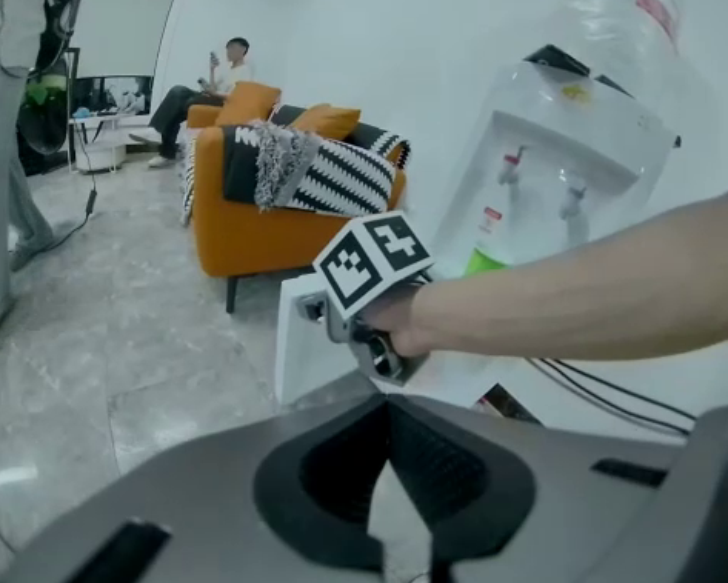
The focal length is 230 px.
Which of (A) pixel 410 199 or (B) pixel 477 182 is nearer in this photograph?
(B) pixel 477 182

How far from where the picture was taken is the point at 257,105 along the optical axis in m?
1.385

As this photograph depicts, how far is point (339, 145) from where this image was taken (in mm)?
586

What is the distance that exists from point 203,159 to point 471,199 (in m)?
0.573

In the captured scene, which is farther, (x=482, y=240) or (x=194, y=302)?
(x=194, y=302)

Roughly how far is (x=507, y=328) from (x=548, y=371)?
65.3 cm

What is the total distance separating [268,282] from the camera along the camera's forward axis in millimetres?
922

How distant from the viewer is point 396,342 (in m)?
0.215

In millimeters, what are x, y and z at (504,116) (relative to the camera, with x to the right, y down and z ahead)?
(219, -283, 276)

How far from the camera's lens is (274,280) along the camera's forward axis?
0.940 meters

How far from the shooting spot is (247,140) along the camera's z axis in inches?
17.25

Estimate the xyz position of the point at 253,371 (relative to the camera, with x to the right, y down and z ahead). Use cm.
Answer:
(-31.3, 22.5, 61.8)

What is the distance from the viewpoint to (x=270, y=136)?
1.502ft

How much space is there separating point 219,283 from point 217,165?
0.511 m

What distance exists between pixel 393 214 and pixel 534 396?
76.2 cm

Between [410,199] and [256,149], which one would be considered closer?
[256,149]

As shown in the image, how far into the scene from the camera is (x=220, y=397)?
0.532 meters

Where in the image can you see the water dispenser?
(564,140)
